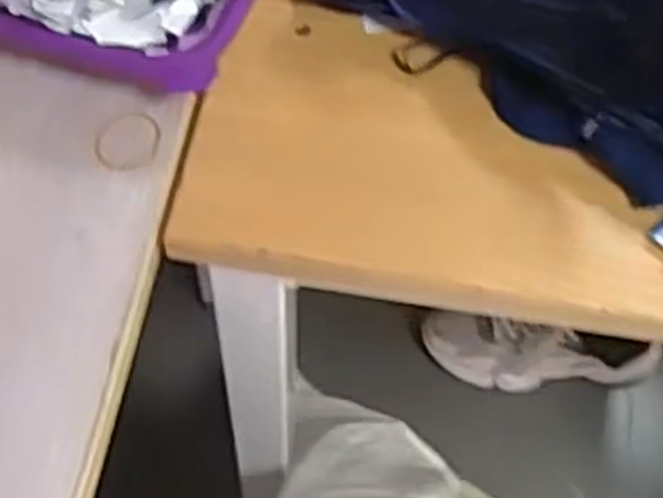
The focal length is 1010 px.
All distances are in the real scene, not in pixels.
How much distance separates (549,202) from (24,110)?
0.262 metres

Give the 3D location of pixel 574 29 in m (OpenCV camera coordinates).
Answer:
(0.116, -0.105, 0.477)

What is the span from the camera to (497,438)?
1.213m

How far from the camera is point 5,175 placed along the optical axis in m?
0.472

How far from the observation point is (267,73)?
0.512m

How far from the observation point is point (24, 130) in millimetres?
495

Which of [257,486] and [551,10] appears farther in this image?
[257,486]

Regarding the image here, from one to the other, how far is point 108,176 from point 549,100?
0.725 feet

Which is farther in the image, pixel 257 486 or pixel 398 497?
pixel 257 486

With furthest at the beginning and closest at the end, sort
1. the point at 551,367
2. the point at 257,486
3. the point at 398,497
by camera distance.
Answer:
the point at 551,367 → the point at 257,486 → the point at 398,497

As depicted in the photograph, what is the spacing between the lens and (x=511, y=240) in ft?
1.554

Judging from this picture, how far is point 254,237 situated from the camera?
46.9cm

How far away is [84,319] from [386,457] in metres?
0.439

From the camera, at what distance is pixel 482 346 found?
1210mm

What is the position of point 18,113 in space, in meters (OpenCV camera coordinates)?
(-0.154, -0.067, 0.499)

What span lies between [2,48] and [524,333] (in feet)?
2.668

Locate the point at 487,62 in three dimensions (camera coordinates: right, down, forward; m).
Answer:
(0.080, -0.096, 0.514)

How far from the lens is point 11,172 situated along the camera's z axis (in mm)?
473

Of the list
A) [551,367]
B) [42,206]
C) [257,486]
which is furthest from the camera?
[551,367]

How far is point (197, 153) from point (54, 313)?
0.101 m

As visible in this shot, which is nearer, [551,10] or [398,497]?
[551,10]

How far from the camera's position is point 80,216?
18.29 inches

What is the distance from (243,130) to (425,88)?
9.7cm
